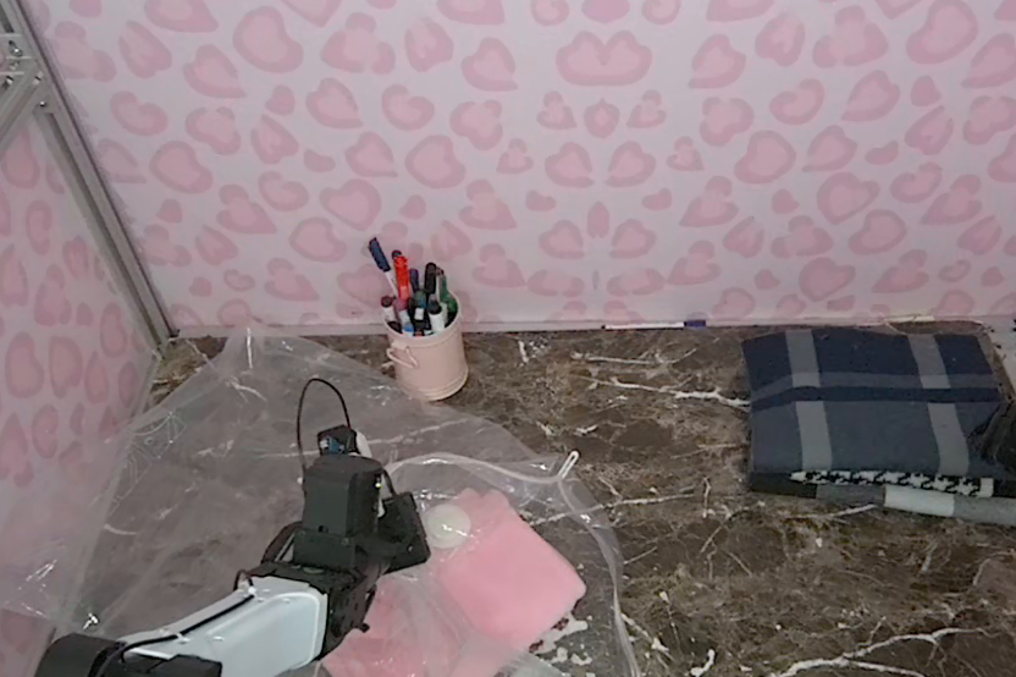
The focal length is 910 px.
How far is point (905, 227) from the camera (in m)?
1.157
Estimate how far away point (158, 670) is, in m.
0.505
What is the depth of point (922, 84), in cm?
101.1
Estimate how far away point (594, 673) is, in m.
0.927
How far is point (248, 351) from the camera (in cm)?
118.0
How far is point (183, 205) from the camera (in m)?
1.123
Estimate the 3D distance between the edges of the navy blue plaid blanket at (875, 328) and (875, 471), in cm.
19.3
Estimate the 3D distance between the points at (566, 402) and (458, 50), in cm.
43.2
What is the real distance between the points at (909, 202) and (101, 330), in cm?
101.5
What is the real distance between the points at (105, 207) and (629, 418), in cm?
67.8
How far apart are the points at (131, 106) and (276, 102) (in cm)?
16.2
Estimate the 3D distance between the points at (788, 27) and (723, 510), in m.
0.529
